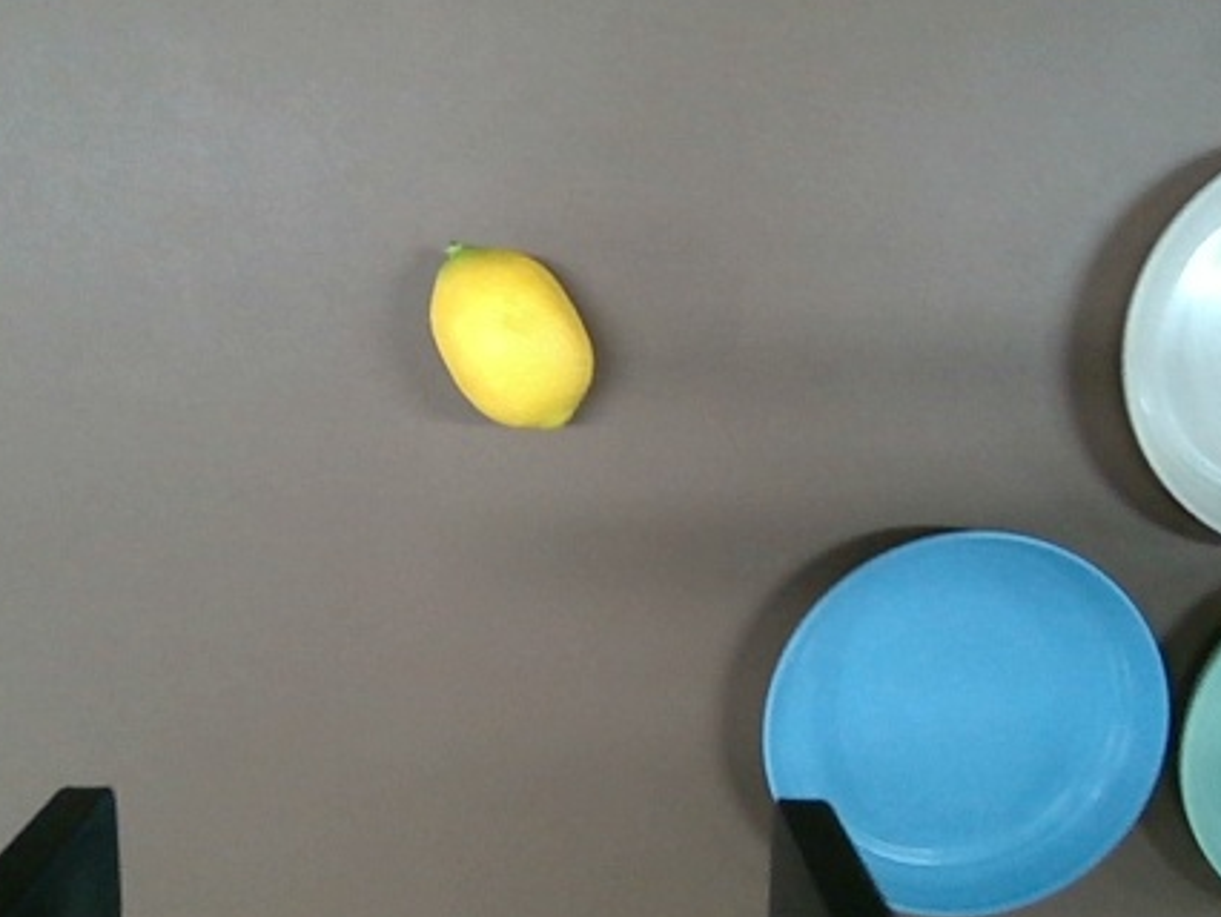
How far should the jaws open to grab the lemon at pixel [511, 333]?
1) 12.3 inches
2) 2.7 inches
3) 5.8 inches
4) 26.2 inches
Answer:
2)
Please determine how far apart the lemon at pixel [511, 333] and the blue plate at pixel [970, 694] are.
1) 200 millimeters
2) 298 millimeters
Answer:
2)
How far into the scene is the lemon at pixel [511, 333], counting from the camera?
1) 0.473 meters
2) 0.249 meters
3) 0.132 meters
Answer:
1)
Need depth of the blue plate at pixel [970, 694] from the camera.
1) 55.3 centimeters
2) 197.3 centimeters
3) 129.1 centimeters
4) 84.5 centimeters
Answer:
1)
